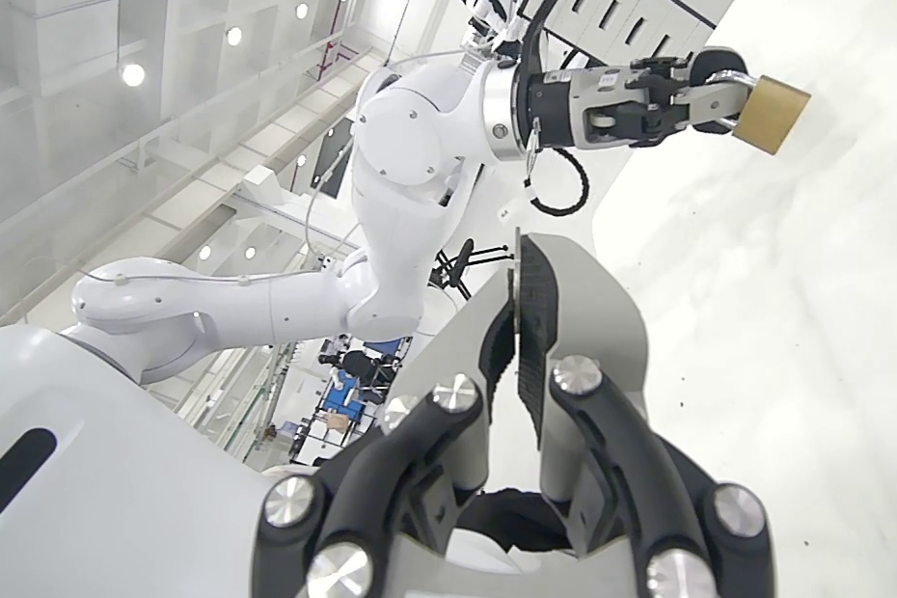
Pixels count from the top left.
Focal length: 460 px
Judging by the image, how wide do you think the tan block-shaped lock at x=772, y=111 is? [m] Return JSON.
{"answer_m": 0.033}

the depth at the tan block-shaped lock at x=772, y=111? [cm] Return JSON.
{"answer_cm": 29.5}

